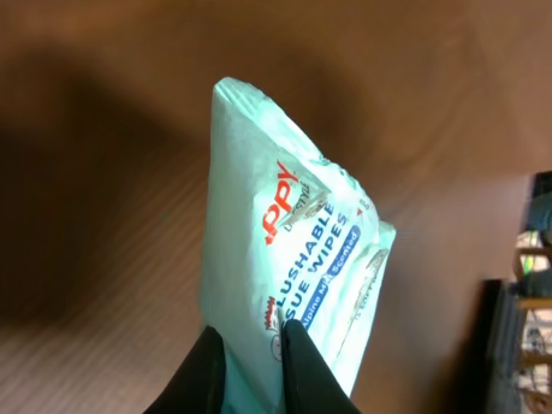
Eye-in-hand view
Is it more than 200 millimetres from the camera to point 217,194?
No.
If I'm looking through this camera, how far away is point 235,177, in mm? A rough figure will do.
About 83 millimetres.
Point 351,113 to point 235,177, how far, in mm? A rough figure will do.
About 301 millimetres.
How much distance separates the camera from point 351,113, in mm? A rough figure will do.
About 363 millimetres.
Which one is closer to the lens, point 413,273 or point 150,320, in this image?
Point 150,320.
